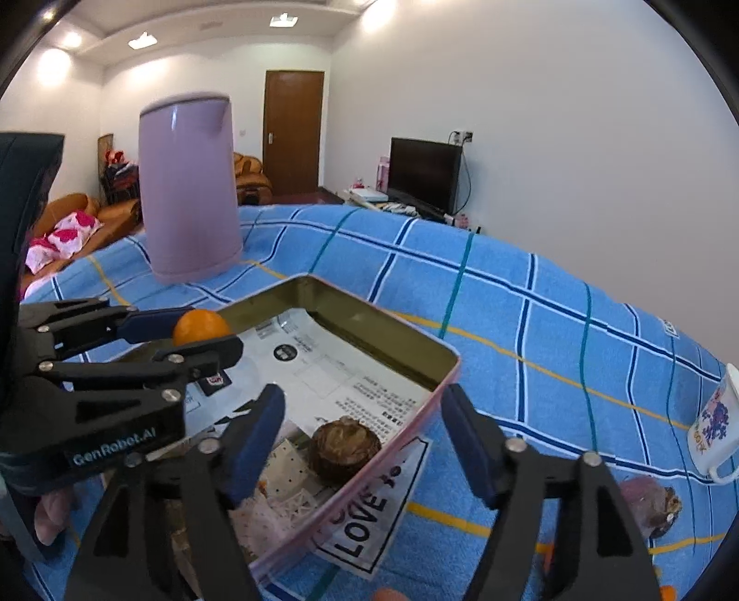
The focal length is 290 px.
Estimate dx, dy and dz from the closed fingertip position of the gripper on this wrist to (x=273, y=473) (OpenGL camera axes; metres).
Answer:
(-0.050, -0.051, -0.007)

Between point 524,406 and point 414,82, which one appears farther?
point 414,82

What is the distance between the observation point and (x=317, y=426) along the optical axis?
6.56 inches

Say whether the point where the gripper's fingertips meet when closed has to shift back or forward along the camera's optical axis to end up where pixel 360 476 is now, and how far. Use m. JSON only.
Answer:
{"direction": "back", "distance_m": 0.029}

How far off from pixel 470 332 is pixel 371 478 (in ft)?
0.578

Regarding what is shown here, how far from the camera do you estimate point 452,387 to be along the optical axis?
105 millimetres

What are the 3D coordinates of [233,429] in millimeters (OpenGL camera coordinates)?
(-41, -36, -79)

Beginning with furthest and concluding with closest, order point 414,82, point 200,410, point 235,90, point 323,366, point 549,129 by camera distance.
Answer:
point 235,90
point 414,82
point 549,129
point 323,366
point 200,410

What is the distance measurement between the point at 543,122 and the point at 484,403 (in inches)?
58.84

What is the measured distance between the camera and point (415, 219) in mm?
336

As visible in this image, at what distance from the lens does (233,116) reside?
2995 millimetres

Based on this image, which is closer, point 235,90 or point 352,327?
point 352,327

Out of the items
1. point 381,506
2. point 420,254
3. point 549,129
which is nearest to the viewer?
point 381,506

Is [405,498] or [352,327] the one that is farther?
[352,327]

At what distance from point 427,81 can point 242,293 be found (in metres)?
2.243

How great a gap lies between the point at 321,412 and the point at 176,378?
0.102 metres

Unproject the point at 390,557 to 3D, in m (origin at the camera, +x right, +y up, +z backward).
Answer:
(0.014, -0.119, -0.102)

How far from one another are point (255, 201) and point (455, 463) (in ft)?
11.142

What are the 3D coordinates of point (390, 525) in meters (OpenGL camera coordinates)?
(0.015, -0.108, -0.117)

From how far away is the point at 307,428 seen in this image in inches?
6.47

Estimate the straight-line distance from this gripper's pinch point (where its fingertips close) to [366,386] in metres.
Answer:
0.068

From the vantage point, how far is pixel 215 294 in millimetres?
276

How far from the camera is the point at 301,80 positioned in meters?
3.033

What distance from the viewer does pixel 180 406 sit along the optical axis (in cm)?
7.8

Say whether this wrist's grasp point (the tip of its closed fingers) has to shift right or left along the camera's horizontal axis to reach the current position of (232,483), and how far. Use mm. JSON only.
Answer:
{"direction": "left", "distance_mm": 35}

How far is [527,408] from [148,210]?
0.435 meters

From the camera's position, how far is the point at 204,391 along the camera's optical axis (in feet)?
0.570
